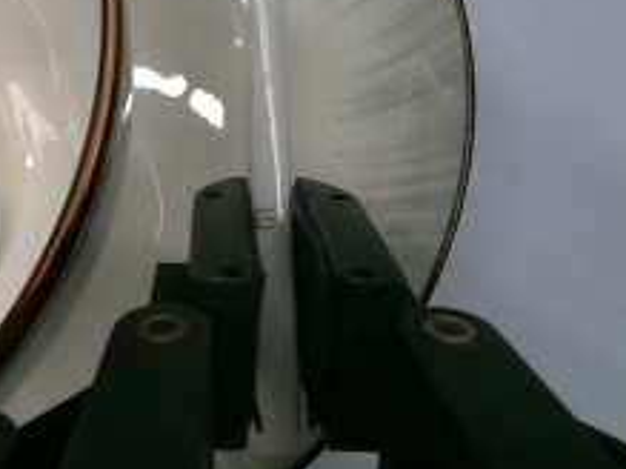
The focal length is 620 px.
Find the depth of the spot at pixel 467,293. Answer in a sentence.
The camera is 0.140m from the spot at pixel 467,293.
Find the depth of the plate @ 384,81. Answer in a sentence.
The camera is 0.125m from the plate @ 384,81.
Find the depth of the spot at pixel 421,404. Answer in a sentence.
The camera is 0.068m from the spot at pixel 421,404.
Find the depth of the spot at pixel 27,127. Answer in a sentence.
The camera is 0.107m from the spot at pixel 27,127.
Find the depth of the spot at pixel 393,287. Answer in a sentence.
The camera is 0.077m from the spot at pixel 393,287.
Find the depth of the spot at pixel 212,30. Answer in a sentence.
The camera is 0.130m from the spot at pixel 212,30.
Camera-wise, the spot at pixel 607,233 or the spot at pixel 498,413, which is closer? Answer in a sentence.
It looks like the spot at pixel 498,413 is nearer.
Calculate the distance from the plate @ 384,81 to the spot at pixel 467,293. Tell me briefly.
0.049m or so.
